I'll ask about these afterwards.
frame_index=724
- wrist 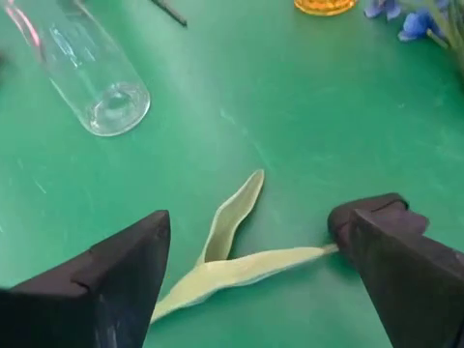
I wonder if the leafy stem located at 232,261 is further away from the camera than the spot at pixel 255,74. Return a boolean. False
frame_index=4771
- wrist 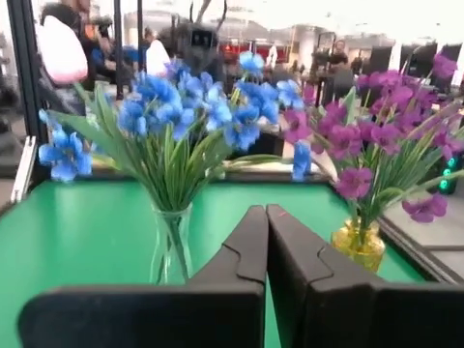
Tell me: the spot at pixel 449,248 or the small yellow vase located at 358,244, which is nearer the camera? The small yellow vase located at 358,244 is the nearer one.
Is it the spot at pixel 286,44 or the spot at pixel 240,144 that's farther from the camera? I'd go with the spot at pixel 286,44.
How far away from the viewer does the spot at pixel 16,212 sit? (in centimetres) 59.8 centimeters or so.
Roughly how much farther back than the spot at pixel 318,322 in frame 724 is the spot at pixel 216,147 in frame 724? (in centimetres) About 6.6 centimeters further away.
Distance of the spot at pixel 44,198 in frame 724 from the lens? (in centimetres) Estimated at 23.0 centimeters.
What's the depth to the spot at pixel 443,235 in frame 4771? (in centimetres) I'd estimate 231.6 centimeters.
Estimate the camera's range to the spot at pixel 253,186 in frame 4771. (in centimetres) Around 81.1 centimeters.
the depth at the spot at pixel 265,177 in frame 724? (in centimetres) About 20.6 centimeters from the camera.
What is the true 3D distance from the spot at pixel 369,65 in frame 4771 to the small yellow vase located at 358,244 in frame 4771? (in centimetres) Straight line: 508.1 centimeters.
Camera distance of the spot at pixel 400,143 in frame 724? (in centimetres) About 20.1 centimeters from the camera.
